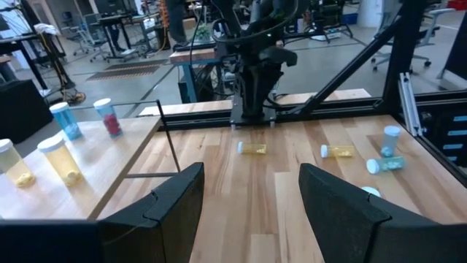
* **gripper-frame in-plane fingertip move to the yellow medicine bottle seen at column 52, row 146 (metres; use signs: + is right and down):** (-0.223, 0.052)
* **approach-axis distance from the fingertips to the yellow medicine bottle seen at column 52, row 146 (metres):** 0.154
